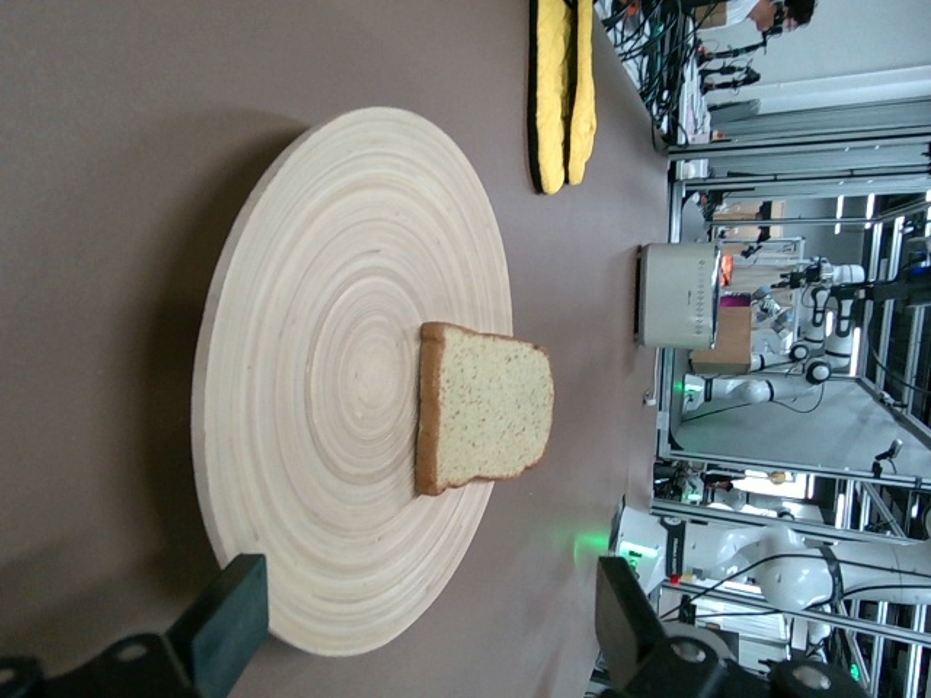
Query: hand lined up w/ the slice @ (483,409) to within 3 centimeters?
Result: yes
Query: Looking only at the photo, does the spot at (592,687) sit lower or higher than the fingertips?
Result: lower
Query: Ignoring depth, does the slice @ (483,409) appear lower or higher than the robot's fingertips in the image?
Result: higher
